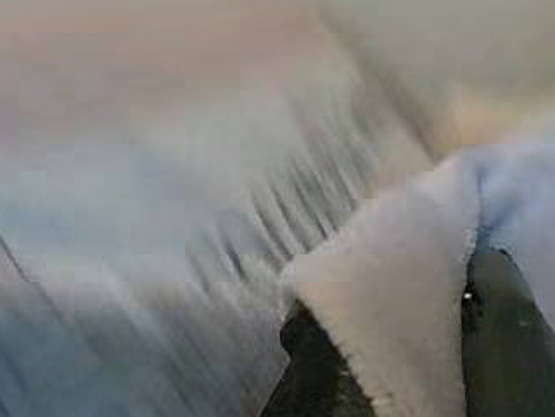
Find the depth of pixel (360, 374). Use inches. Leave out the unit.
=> 2.5
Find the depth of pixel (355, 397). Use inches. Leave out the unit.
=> 2.4
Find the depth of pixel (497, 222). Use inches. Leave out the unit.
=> 4.0
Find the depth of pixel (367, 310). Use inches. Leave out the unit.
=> 2.7
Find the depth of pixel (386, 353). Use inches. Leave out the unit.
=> 2.5
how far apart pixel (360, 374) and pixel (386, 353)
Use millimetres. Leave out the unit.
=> 4
